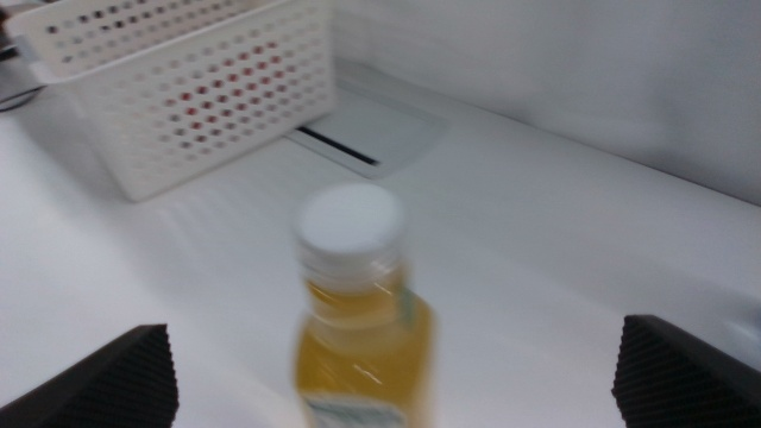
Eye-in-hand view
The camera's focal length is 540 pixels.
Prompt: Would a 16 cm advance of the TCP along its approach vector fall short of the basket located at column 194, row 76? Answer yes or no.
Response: yes

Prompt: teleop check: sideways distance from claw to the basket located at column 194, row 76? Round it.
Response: Estimate: 17 cm to the left.

